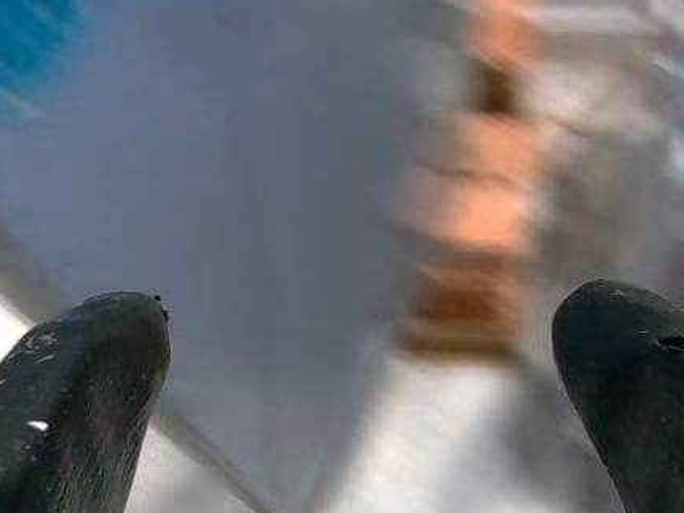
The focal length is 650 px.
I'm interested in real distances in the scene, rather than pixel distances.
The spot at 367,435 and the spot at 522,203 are thirty-five centimetres apart.
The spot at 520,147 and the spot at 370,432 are forty-one centimetres apart.
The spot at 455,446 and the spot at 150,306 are seventy-four centimetres apart.
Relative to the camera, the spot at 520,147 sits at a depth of eighty-five centimetres.
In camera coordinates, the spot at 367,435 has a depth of eighty-one centimetres.
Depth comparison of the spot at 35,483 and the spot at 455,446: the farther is the spot at 455,446.
